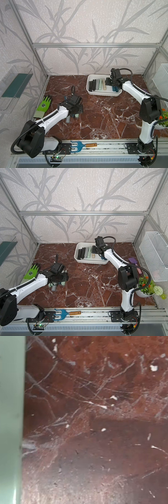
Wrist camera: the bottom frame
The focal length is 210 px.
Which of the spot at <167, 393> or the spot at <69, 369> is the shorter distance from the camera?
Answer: spot at <69, 369>
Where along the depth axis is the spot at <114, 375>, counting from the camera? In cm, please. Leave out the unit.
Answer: 17.4
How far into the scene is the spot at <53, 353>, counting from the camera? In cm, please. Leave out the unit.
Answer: 15.3
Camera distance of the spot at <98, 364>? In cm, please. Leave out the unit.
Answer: 16.8
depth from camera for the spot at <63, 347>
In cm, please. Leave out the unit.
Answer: 15.6
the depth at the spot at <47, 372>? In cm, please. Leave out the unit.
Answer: 15.4
